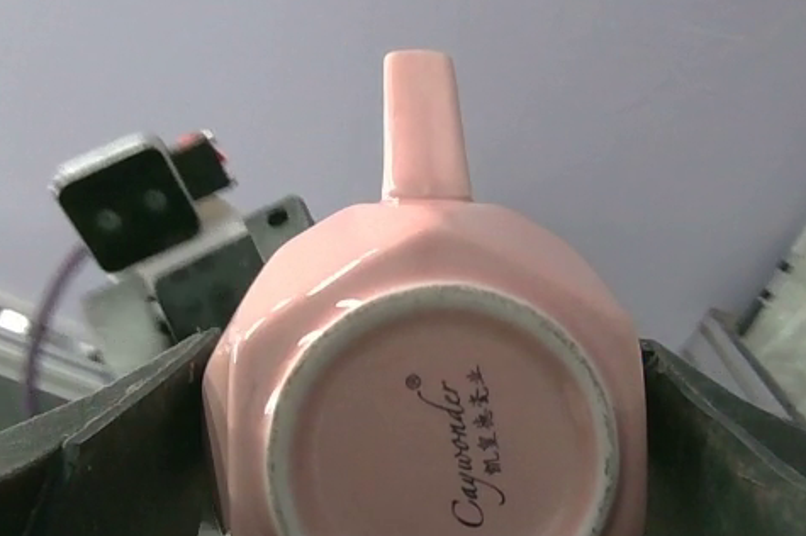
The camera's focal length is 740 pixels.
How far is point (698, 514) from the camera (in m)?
0.104
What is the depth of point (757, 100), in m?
0.626
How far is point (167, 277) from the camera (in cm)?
25.6
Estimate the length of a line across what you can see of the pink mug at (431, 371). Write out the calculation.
Real size ≈ 6.8 cm
Opposite edges: (263, 272), (643, 496)
Size in pixels = √((643 - 263)² + (496 - 272)²) = 441 px
